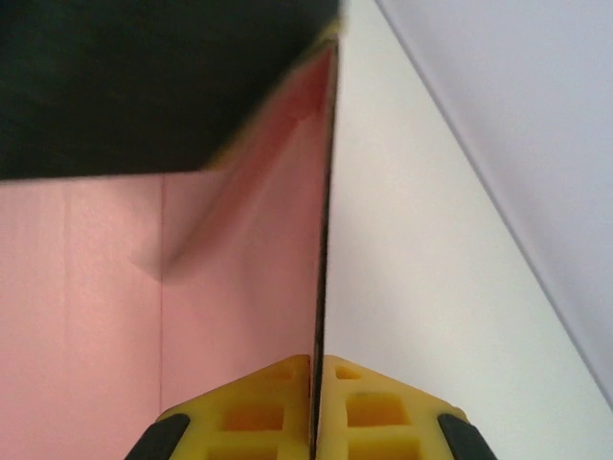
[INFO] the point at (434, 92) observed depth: 0.505 m
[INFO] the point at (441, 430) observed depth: 0.060 m
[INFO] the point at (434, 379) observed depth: 0.321 m
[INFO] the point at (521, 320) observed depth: 0.414 m
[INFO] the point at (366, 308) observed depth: 0.311 m
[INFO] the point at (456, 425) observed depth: 0.061 m
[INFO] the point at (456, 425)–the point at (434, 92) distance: 0.516 m
